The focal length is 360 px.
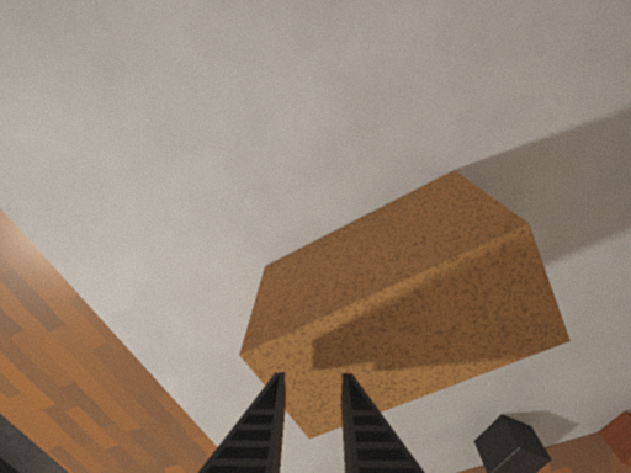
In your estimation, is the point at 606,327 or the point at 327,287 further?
the point at 606,327

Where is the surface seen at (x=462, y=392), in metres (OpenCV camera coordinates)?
(0.104, 0.110, 0.255)

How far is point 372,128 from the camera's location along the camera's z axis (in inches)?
7.16

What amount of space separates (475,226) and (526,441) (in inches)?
7.95

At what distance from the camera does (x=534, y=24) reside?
0.533ft

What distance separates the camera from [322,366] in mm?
147

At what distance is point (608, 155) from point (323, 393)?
0.186 meters

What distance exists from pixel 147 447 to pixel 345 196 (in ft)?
0.846

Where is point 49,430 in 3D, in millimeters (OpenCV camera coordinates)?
(-206, 150, 280)

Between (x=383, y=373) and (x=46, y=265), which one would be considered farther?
(x=46, y=265)

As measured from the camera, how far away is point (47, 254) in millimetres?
214

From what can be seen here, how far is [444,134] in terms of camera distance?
0.600 ft

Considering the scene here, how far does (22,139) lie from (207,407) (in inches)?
8.06

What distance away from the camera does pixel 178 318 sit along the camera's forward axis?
232 millimetres

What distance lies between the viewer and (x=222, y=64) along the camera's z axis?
17.1cm

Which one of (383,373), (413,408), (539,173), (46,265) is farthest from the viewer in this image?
(413,408)

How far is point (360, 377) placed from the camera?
14.9 centimetres
